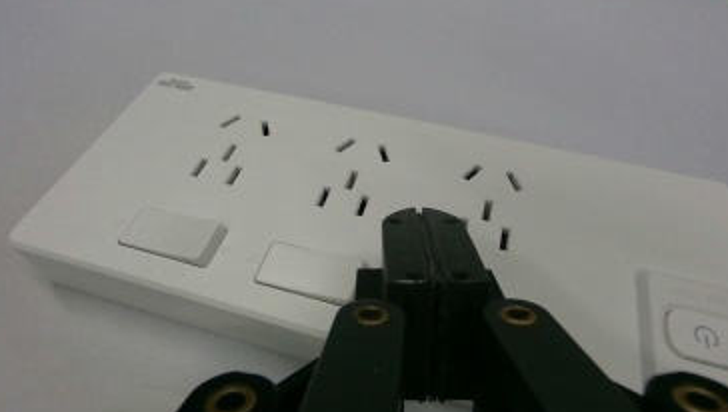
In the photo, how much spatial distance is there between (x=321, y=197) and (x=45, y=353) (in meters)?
0.095

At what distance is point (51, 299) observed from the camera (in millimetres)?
144

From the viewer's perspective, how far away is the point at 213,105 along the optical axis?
16.5 centimetres

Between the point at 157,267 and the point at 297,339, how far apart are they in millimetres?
45

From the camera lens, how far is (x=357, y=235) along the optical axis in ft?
0.420

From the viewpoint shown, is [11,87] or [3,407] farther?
[11,87]

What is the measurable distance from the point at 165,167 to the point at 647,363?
151 millimetres

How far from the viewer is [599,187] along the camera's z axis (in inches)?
5.37

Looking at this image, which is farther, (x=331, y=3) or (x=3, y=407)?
(x=331, y=3)

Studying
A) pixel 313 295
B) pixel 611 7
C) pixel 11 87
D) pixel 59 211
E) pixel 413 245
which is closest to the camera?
pixel 413 245

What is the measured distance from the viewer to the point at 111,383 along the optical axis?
0.127m

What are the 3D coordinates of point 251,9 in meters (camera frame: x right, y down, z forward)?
(-0.064, -0.112, 0.252)

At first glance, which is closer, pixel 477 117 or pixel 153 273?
pixel 153 273

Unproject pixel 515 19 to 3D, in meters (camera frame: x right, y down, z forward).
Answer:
(0.084, -0.104, 0.241)

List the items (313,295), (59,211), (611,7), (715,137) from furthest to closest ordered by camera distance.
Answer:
(611,7) > (715,137) > (59,211) > (313,295)

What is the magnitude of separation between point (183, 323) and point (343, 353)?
0.092 m

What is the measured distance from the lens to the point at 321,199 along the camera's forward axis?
13.8 centimetres

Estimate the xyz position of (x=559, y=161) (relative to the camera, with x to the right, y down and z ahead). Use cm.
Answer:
(6.5, -1.5, 14.3)

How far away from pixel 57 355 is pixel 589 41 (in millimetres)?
268

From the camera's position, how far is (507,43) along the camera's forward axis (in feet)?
0.745

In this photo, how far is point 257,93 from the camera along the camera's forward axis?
169 mm

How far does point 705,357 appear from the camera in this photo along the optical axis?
0.102 meters

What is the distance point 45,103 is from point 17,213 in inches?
2.56
